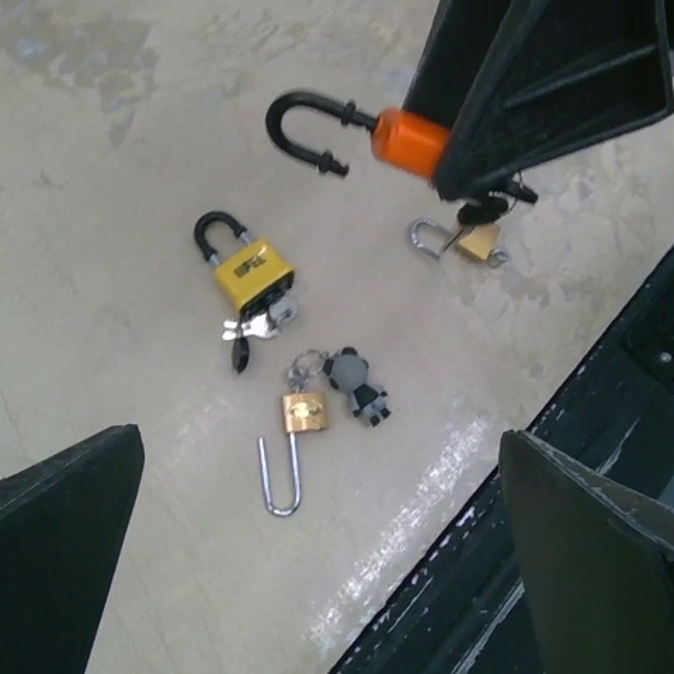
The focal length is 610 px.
Along where the gripper points, the separation between its tips and the padlock near (x=256, y=274) is 22.6 cm.
In this image, the padlock near (x=256, y=274) sits on the gripper's left.
